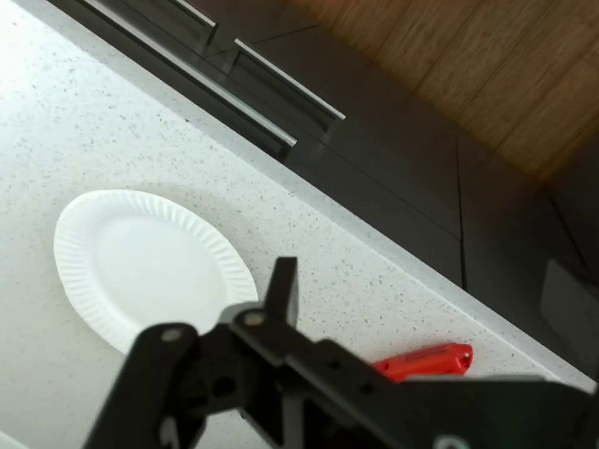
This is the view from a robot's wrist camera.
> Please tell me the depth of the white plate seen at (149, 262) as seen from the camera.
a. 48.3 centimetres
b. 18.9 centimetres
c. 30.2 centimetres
a.
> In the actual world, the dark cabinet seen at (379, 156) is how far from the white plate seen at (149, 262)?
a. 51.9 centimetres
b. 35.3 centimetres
b.
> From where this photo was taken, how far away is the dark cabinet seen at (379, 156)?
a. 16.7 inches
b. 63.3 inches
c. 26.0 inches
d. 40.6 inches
c.
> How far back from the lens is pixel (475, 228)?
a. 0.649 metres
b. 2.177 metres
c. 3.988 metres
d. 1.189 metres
a.
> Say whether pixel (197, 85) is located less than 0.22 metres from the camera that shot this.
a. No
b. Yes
a.
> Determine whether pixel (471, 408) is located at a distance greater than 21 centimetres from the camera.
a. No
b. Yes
a.
